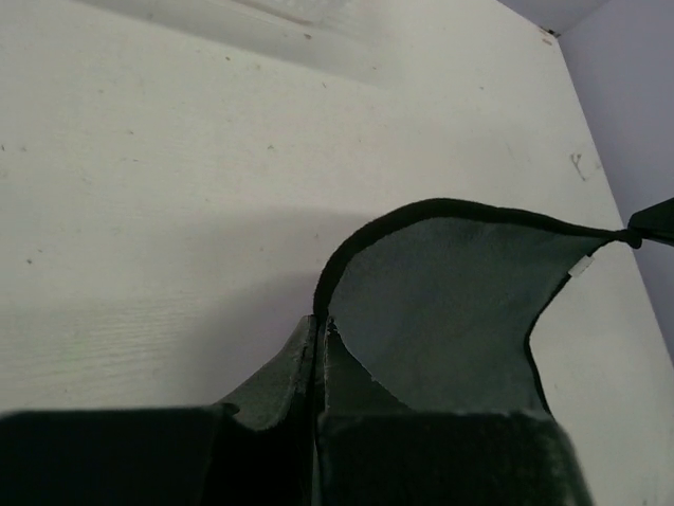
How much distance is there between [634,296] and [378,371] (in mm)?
493

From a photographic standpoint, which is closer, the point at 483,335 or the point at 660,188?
the point at 483,335

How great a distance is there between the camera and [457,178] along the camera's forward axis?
1.333 ft

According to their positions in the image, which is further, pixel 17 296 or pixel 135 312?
pixel 135 312

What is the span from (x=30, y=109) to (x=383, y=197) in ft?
0.772

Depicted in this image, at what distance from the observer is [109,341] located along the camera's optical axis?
20.1cm

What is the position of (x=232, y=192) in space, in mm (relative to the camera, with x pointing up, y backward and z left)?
(39, -264, 67)

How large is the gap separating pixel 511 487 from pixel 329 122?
32.7cm

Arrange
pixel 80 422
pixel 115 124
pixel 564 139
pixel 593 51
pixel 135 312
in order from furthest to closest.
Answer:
pixel 593 51, pixel 564 139, pixel 115 124, pixel 135 312, pixel 80 422

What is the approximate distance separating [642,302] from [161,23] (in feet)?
2.168

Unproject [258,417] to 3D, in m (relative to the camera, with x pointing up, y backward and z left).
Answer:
(-0.027, -0.068, 0.013)

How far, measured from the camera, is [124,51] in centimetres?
25.3

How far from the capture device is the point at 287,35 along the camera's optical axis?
33.6 cm

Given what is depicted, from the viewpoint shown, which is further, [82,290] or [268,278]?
[268,278]

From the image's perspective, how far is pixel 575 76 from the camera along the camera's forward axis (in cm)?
71.9

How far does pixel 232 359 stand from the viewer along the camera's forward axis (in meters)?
0.231

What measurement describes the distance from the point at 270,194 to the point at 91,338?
0.136m

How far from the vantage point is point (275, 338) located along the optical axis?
24.9cm

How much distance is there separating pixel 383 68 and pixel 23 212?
0.319m

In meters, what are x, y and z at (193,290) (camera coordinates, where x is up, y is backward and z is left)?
(-0.021, -0.231, 0.080)

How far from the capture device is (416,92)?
16.25 inches

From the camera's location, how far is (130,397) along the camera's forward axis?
19.8 cm

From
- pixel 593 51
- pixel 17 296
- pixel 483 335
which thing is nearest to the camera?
pixel 17 296
